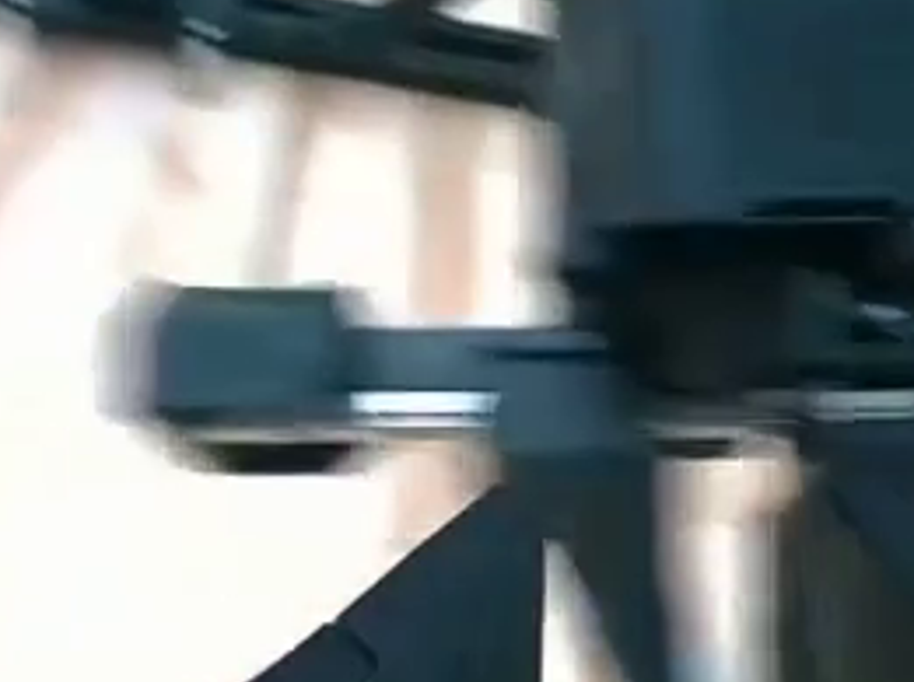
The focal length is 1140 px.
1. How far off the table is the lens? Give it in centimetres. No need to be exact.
It's 34 cm up.
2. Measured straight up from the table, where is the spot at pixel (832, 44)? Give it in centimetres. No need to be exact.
It's 29 cm up.
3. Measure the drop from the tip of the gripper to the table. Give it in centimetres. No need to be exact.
I'd estimate 26 cm.
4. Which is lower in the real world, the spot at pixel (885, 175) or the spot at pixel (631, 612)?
It's the spot at pixel (631, 612).
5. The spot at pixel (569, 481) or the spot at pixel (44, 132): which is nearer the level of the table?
It's the spot at pixel (44, 132).
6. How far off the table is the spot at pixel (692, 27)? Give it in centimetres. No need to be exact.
It's 29 cm up.
